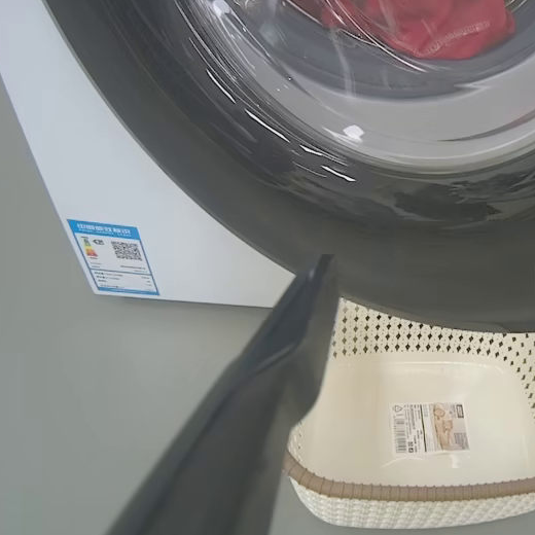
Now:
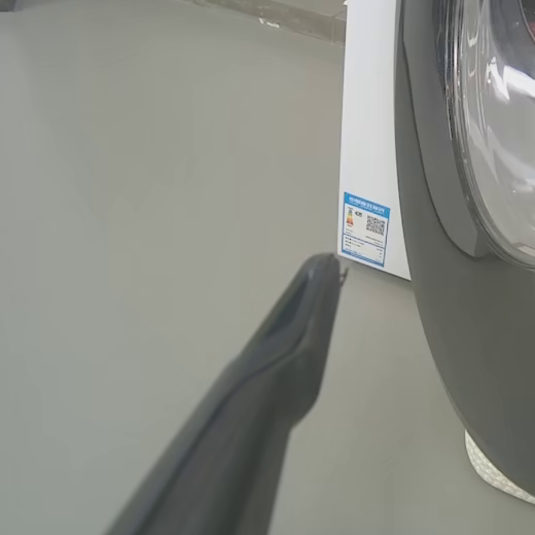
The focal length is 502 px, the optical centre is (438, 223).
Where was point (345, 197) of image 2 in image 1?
[71, 225]
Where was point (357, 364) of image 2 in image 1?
[144, 430]
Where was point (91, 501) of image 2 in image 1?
out of view
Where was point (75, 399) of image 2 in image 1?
out of view
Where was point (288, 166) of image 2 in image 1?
[17, 187]
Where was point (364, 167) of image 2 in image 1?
[77, 179]
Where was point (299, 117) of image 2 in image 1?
hidden
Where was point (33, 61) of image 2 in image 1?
out of view
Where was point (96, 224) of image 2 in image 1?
out of view
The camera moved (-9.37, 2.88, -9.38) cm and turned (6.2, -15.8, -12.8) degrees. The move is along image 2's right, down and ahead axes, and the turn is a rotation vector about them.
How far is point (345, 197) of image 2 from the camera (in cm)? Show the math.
Match in image 1: (71, 225)
Lens distortion: too large to triangulate
Depth by eye ≈ 66.9 cm
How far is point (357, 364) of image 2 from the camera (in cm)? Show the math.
Match in image 1: (144, 430)
Lens distortion: too large to triangulate
Depth by eye ≈ 62.8 cm
